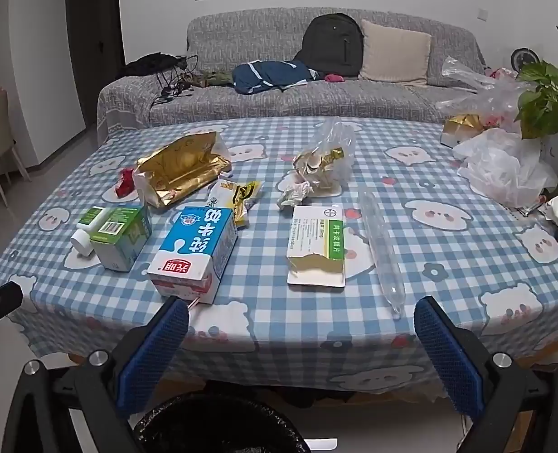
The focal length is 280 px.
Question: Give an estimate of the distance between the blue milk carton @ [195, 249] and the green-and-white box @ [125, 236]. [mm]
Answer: about 103 mm

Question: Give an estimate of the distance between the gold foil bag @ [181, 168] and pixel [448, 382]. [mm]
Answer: about 462 mm

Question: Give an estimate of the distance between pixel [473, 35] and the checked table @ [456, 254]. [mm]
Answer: about 2061 mm

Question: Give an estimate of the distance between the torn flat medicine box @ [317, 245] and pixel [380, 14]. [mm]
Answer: about 1755 mm

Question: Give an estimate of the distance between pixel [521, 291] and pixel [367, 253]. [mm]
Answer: about 210 mm

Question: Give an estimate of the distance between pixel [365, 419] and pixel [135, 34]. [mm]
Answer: about 2504 mm

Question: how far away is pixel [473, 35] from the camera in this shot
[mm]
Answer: about 1274 mm

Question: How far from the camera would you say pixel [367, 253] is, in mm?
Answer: about 314 mm

